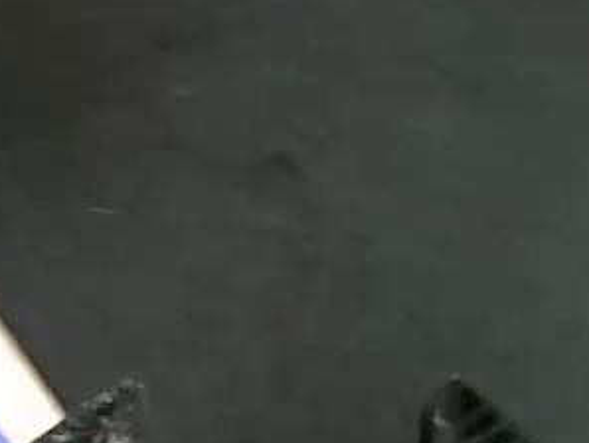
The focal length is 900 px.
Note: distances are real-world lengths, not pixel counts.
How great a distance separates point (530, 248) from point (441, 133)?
0.04 metres

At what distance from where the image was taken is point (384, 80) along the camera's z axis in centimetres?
23.1

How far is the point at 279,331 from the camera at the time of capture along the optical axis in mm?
225

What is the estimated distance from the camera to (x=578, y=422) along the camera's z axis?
0.858 feet

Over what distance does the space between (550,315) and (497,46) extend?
75 millimetres

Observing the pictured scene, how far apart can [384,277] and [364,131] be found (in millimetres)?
38

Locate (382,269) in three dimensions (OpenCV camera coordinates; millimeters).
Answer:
(23, 13, 234)

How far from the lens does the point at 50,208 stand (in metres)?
0.20

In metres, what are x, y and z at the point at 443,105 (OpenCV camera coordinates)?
(0.038, -0.029, 0.237)

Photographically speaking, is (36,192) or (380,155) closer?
(36,192)

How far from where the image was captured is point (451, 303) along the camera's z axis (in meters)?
0.24

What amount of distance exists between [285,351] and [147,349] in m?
0.04

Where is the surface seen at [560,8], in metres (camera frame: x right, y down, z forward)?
(0.070, -0.055, 0.249)

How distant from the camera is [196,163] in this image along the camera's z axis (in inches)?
8.47

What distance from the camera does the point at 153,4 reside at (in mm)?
209

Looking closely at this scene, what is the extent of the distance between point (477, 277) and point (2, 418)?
0.13 m

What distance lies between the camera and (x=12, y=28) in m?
0.20

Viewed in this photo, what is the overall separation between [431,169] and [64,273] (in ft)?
0.32

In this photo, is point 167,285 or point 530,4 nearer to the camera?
point 167,285

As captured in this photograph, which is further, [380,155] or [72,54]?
[380,155]

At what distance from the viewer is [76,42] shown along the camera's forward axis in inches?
8.00
